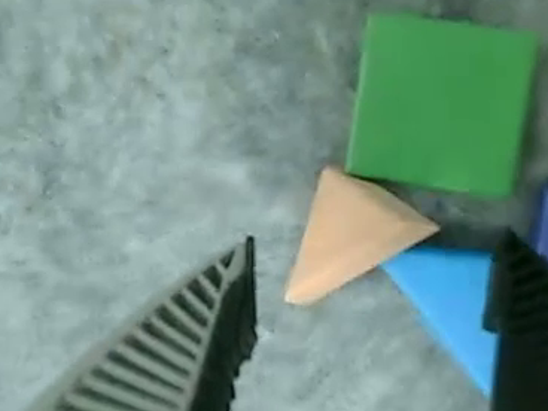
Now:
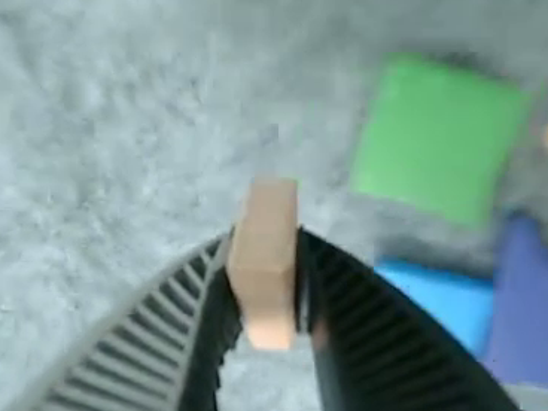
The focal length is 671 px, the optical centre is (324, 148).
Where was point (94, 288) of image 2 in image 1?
[59, 289]
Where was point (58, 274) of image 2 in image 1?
[21, 274]
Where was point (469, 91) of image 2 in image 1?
[471, 40]
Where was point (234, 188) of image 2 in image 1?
[212, 172]
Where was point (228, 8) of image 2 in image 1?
out of view
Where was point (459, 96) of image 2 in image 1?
[459, 46]
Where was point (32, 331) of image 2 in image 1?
out of view
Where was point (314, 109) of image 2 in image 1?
[298, 77]
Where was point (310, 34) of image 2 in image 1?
out of view
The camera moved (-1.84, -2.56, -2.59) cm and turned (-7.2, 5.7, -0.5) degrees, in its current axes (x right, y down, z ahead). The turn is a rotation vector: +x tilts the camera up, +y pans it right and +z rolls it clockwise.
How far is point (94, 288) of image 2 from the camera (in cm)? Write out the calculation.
In image 1: (59, 289)
Lens distortion: small
With the camera's turn undone = (59, 289) rotated by (7.2, -5.7, 0.5) degrees = (-17, 204)
Parallax in x = -17 − 94 = -111 px
Pixels from centre = -17 − 324 = -341 px
Depth = (focal length × move right − pixels from centre × move ahead) / parallax = (671 × (-1.84) − (-341) × (-2.59)) / (-111) = (-1234.64 − 883.19) / (-111) = -2117.83 / (-111) = 19.1 cm
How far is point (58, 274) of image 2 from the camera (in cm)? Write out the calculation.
In image 1: (21, 274)
Lens distortion: small
With the camera's turn undone = (21, 274) rotated by (7.2, -5.7, 0.5) degrees = (-59, 189)
Parallax in x = -59 − 58 = -117 px
Pixels from centre = -59 − 324 = -383 px
Depth = (focal length × move right − pixels from centre × move ahead) / parallax = (671 × (-1.84) − (-383) × (-2.59)) / (-117) = (-1234.64 − 991.97) / (-117) = -2226.61 / (-117) = 19.0 cm
